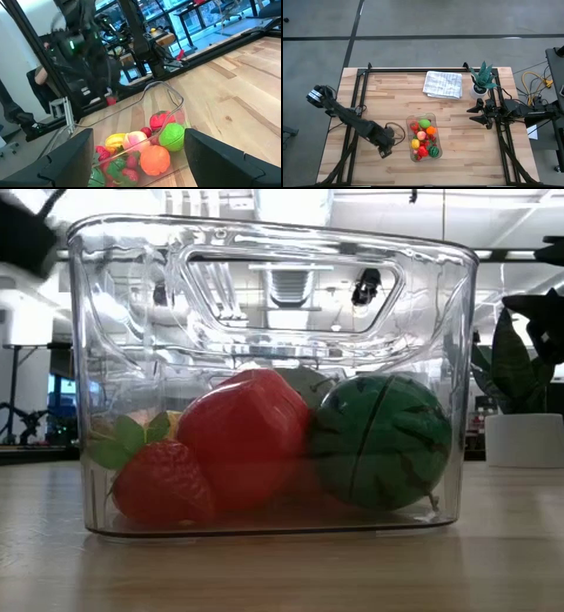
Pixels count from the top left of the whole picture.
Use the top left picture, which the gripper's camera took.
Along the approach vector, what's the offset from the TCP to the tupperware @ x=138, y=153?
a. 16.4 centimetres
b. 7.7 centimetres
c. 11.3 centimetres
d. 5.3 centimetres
a. 16.4 centimetres
